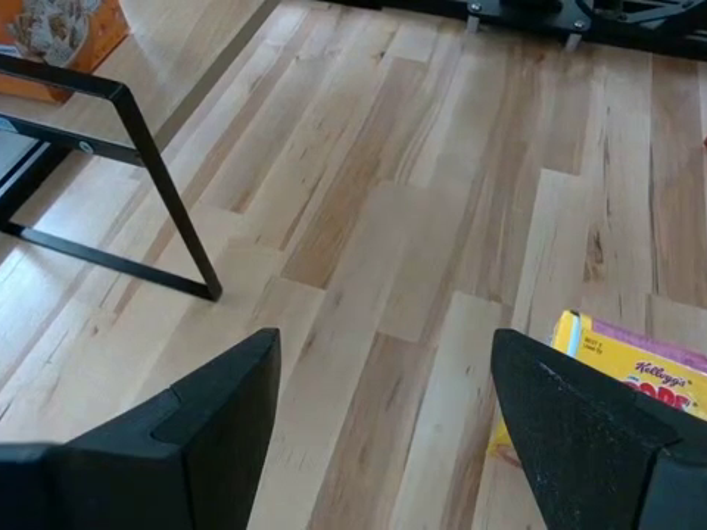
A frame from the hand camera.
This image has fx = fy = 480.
what vertical direction in the picture gets the gripper closer to the yellow cereal box @ [697, 383], down or up?
a) up
b) down
b
To keep away from the yellow cereal box @ [697, 383], should the gripper head left or head right?
a) right
b) left
b
Would the gripper's fingertips pass the yellow cereal box @ [697, 383] on a forward move of 3 cm?
a) No
b) Yes
a
